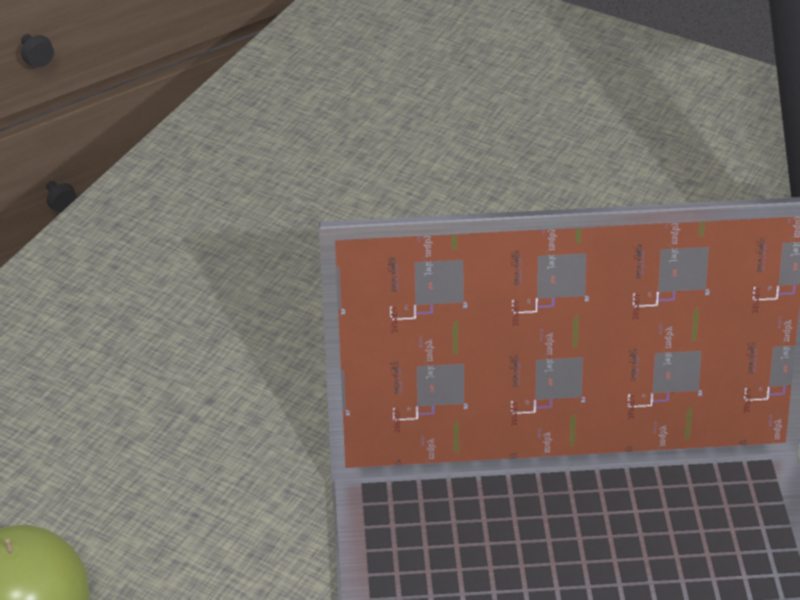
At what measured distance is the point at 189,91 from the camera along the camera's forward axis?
1743mm

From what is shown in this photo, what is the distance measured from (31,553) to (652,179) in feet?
1.94

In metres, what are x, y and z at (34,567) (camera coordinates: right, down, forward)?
(-0.208, 0.152, 1.085)

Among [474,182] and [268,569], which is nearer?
[268,569]

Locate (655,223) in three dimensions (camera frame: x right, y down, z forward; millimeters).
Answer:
(152, -45, 1132)

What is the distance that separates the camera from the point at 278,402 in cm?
128.0

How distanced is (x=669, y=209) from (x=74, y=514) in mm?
420

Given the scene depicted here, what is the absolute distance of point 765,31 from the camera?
286.5 cm

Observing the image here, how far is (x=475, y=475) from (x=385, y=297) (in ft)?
0.47

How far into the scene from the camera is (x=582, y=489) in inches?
47.37

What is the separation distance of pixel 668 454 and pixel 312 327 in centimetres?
27.2

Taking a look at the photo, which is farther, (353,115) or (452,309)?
(353,115)

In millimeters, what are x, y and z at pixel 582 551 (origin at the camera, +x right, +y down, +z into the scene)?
(112, 154, 1167)

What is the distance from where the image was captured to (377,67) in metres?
1.56

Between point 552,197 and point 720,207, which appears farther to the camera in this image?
point 552,197

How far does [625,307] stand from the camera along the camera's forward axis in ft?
3.81

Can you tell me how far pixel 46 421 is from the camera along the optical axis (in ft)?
4.16

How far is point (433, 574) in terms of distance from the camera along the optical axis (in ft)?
3.78

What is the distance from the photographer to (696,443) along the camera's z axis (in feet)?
3.99

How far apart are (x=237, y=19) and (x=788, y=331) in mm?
727

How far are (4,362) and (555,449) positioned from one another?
38.7cm
